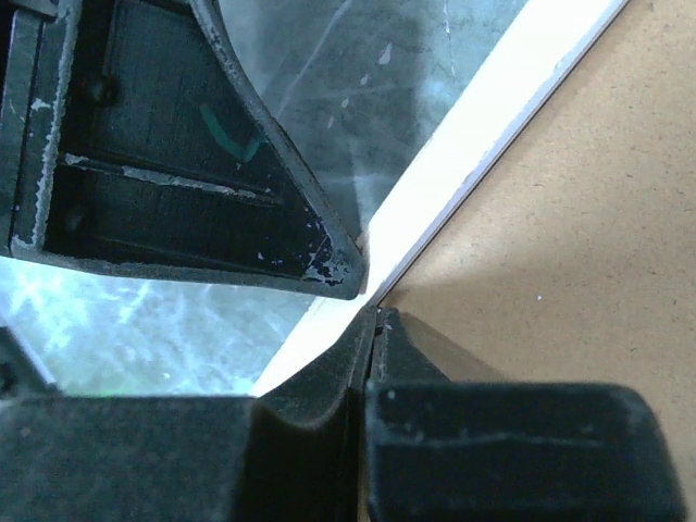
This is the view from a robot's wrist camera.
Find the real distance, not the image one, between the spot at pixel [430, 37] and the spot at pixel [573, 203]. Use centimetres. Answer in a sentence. The straight-line distance between the spot at pixel [430, 37] and the spot at pixel [573, 203] is 6.6 centimetres.
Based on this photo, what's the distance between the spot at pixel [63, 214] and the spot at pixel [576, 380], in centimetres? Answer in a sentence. As the crow flies, the spot at pixel [63, 214] to the spot at pixel [576, 380] is 13.0 centimetres.
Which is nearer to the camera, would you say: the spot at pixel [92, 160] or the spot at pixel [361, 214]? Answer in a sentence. Checking the spot at pixel [92, 160] against the spot at pixel [361, 214], the one with less depth is the spot at pixel [92, 160].
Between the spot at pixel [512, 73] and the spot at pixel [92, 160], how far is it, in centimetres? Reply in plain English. Straight-line distance, the spot at pixel [92, 160] to the spot at pixel [512, 73]: 9.6 centimetres.
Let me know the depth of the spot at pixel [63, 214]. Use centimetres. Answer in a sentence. The spot at pixel [63, 214] appears at a camera distance of 11.0 centimetres.
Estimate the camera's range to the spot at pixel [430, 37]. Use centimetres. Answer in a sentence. From the lens, the spot at pixel [430, 37] is about 13.7 centimetres away.
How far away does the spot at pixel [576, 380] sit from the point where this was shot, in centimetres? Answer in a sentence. The spot at pixel [576, 380] lies at roughly 11.9 centimetres from the camera.
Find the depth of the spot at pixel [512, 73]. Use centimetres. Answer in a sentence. From the lens, the spot at pixel [512, 73] is about 10.7 centimetres away.
